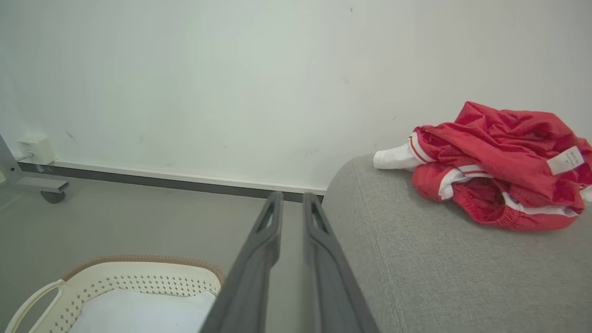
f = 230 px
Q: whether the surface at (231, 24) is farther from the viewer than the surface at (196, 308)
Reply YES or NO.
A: YES.
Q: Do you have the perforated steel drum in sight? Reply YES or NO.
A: NO.
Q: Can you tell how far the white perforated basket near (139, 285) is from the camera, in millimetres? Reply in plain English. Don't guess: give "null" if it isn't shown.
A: I'd say 463 millimeters.
